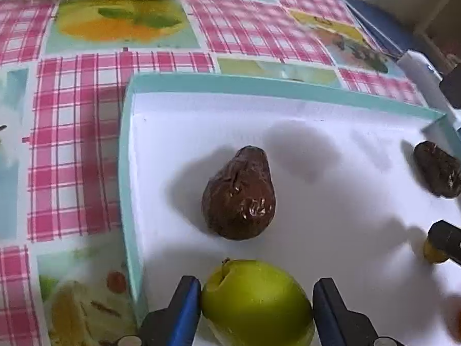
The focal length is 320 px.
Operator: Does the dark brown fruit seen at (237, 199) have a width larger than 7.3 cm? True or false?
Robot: false
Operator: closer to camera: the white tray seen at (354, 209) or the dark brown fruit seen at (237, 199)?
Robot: the dark brown fruit
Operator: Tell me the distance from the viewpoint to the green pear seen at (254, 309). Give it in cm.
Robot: about 10.0 cm
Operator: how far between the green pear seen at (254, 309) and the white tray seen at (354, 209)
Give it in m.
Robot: about 0.115 m
